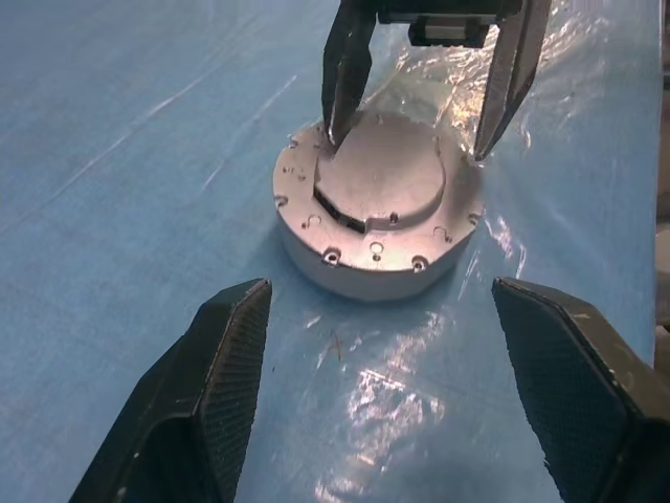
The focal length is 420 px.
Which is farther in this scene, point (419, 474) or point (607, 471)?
point (419, 474)

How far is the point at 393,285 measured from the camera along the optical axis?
0.171m

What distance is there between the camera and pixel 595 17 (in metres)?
0.356

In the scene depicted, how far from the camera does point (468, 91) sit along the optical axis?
28.7 cm

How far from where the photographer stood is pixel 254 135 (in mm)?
258

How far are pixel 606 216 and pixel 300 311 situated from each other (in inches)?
7.08

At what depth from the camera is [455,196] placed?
180 millimetres

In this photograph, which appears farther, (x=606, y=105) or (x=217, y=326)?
(x=606, y=105)

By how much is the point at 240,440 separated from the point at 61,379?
0.469ft

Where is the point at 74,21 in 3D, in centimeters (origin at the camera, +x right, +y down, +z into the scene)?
(-22.5, -19.9, 34.7)

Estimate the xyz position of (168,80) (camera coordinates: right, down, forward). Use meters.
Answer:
(-0.123, -0.126, 0.295)

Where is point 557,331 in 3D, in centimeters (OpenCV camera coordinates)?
(4.0, 1.4, 7.5)

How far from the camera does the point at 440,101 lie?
283 mm

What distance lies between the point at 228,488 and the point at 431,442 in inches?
4.62

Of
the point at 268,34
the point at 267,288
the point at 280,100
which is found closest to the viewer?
the point at 267,288

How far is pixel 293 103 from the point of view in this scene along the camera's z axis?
0.915ft

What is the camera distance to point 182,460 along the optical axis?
61 mm

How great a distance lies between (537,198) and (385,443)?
6.31 inches

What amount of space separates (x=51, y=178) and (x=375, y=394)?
0.221 m

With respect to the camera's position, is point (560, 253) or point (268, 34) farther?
point (268, 34)

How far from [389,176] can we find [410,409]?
0.099m

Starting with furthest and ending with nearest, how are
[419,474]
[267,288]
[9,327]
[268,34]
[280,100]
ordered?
[268,34], [280,100], [9,327], [419,474], [267,288]

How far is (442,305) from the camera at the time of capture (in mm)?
200
